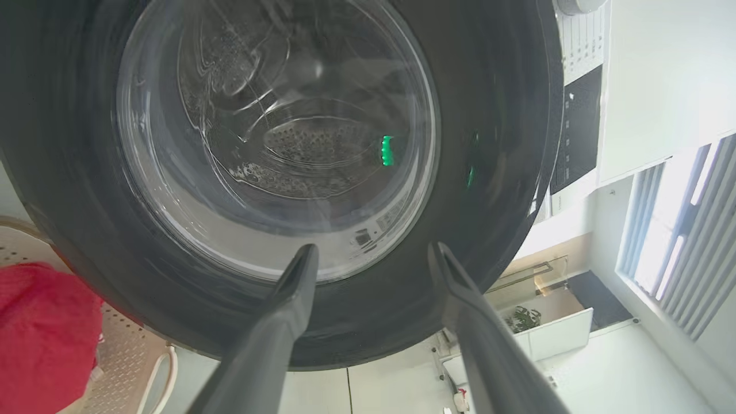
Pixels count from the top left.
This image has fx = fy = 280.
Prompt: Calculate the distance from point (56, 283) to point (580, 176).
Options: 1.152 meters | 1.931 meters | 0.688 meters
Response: 0.688 meters

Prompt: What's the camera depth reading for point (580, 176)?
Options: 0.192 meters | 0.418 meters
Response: 0.418 meters

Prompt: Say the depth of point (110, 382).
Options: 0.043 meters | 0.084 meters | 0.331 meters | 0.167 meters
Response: 0.331 meters

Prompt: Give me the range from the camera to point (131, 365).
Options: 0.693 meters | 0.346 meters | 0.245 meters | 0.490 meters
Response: 0.346 meters

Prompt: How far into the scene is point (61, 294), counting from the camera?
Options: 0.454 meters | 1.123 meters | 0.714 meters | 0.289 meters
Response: 0.289 meters

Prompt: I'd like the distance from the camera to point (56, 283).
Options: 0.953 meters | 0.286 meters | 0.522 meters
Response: 0.286 meters

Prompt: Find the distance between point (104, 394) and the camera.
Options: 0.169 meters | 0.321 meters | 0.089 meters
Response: 0.321 meters

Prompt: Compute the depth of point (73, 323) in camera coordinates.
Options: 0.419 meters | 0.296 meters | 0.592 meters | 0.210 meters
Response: 0.296 meters

